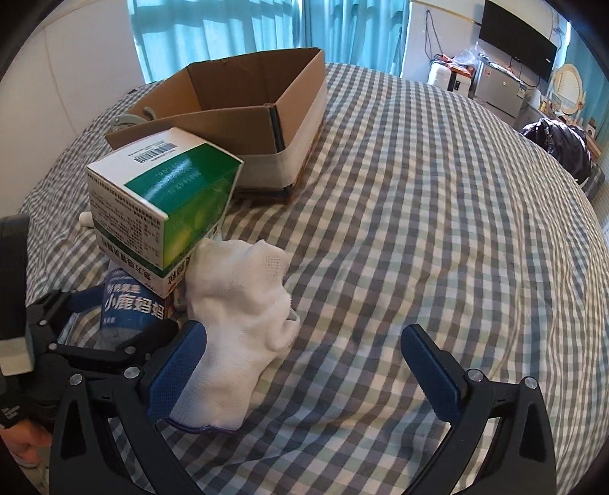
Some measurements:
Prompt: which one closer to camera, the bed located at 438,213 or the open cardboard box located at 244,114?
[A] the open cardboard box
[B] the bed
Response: [A] the open cardboard box

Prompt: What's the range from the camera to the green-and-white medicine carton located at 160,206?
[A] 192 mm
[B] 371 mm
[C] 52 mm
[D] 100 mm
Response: [D] 100 mm

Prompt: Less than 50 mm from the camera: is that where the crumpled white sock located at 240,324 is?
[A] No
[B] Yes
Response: [A] No

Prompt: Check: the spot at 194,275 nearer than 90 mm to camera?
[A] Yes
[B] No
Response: [B] No

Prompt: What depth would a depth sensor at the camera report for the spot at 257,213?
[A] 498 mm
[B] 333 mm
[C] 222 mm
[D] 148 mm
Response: [C] 222 mm

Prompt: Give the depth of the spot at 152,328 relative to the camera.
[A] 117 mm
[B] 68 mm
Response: [A] 117 mm

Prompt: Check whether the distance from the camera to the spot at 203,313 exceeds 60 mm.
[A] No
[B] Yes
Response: [B] Yes

